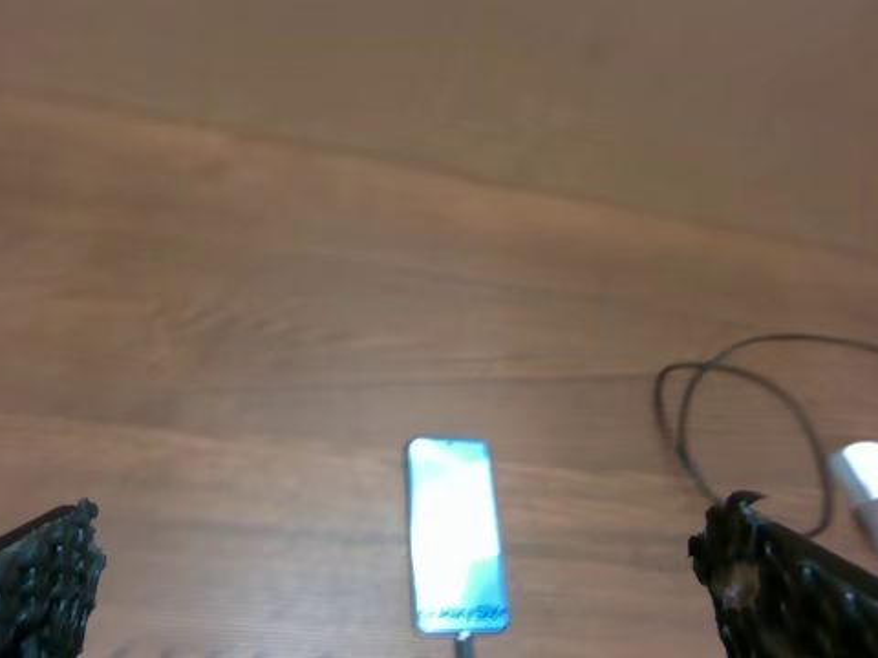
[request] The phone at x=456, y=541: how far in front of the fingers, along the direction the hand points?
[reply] That'd be 29.5 cm.
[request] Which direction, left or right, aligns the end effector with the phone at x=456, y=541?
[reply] The answer is right.
